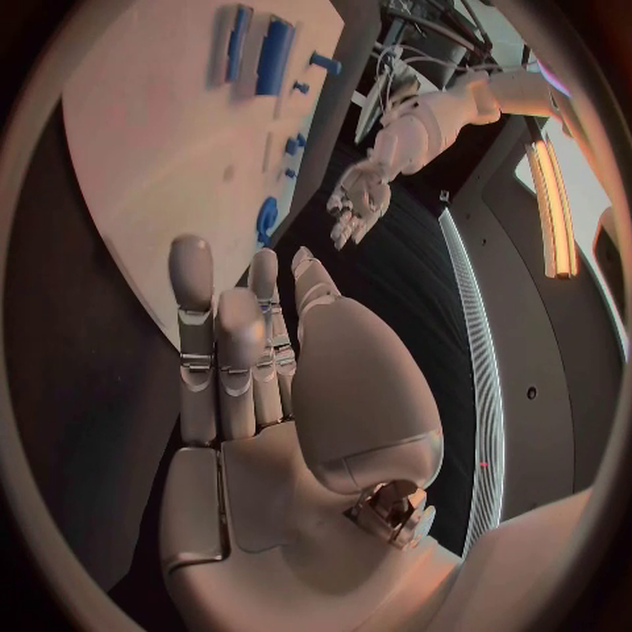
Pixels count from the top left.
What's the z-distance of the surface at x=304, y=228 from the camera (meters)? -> 1.077 meters
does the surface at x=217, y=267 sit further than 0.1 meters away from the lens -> yes
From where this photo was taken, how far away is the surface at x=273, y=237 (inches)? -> 17.7 inches
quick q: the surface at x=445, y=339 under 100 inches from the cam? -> yes
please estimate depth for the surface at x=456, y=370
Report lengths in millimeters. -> 1116 millimeters
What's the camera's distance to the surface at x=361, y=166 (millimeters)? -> 295 millimeters
